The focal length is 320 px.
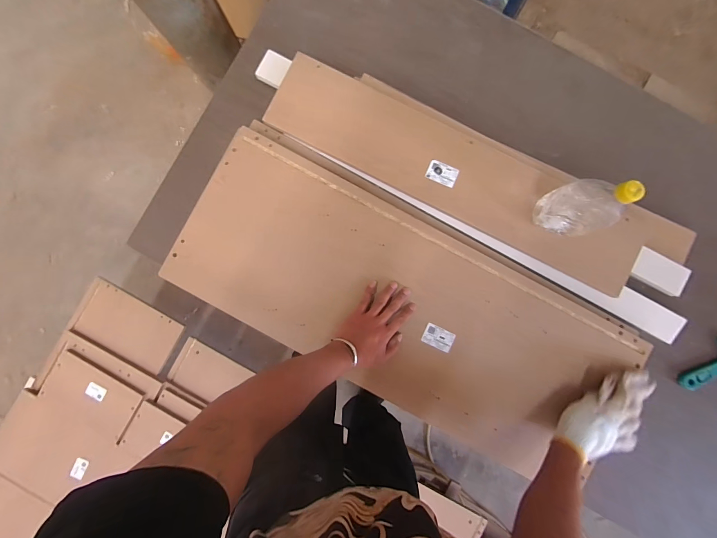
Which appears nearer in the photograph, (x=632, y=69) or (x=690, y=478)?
(x=690, y=478)

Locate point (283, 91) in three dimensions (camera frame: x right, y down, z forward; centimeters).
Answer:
(-15.0, -35.5, 63.9)

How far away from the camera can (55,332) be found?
4.207ft

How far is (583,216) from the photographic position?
57.5 cm

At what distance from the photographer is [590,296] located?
2.240 feet

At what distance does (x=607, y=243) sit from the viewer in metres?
0.625

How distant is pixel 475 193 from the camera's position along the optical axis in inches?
25.53

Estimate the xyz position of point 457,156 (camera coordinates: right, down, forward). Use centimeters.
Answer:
(19.9, -22.6, 64.4)

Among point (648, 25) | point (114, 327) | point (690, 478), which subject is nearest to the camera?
point (690, 478)

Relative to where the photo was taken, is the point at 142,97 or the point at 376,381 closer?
the point at 376,381

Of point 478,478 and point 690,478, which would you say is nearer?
point 690,478

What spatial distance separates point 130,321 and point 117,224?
54.9 centimetres

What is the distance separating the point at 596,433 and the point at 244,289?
2.262 feet

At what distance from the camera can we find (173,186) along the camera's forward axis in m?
0.701

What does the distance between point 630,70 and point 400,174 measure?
4.153ft

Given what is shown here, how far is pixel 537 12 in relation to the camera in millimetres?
1250

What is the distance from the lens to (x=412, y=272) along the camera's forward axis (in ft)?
2.125

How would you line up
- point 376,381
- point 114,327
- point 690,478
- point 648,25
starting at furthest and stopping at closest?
point 648,25 → point 114,327 → point 690,478 → point 376,381

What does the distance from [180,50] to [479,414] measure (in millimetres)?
1079

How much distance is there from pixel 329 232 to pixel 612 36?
1475mm

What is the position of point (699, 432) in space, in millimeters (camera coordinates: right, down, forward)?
(730, 350, 685)

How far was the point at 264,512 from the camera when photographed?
0.545 m

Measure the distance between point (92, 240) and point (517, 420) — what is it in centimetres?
162.4
